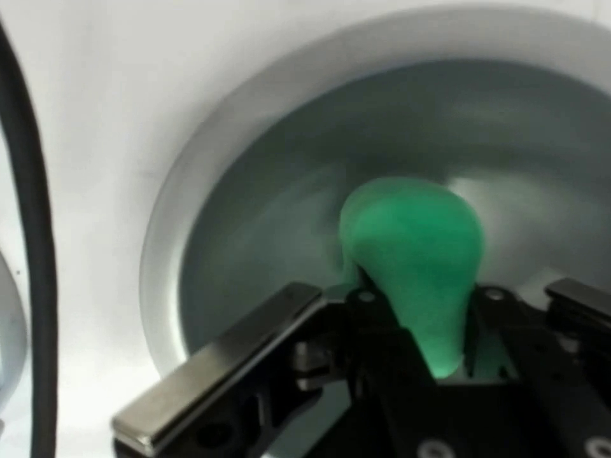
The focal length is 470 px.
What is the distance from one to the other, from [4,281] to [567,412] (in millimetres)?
140

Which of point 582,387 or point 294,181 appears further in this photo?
point 294,181

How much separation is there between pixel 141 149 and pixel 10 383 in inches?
3.45

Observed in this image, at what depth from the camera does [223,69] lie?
11.0cm

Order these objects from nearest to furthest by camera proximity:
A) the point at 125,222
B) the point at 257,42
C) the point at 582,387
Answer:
the point at 582,387, the point at 257,42, the point at 125,222

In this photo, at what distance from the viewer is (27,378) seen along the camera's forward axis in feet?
0.499

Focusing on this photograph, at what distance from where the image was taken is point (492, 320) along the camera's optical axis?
0.116m

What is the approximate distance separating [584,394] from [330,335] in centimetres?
6.1

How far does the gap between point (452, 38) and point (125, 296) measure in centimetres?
11.1

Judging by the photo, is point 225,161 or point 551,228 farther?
point 551,228

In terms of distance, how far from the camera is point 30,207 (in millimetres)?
125

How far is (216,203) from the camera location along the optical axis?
12.6cm

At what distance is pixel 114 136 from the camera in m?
0.118

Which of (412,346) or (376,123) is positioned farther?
(376,123)

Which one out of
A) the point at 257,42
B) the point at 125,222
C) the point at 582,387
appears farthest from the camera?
the point at 125,222

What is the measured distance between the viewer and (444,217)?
13.5cm

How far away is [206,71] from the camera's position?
0.110 meters

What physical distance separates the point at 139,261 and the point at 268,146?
50mm

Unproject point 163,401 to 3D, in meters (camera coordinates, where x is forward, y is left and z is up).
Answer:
(0.090, 0.027, -0.033)

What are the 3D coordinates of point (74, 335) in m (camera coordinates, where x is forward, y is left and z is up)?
(0.145, 0.070, -0.032)

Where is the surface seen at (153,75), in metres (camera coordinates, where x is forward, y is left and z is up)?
(0.111, 0.035, 0.036)

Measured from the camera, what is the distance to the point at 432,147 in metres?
0.131
